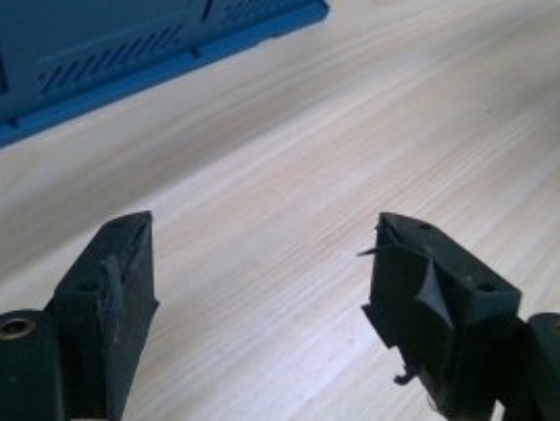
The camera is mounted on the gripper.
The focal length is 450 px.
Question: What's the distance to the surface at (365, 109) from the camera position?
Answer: 23.1 cm

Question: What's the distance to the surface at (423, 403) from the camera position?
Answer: 18.4 cm

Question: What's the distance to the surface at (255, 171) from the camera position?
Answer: 19.1 cm

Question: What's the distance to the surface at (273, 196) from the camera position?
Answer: 19.0 cm

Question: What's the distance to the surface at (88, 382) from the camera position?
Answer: 7.0 cm

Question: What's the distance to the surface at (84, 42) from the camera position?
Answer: 14.3 cm

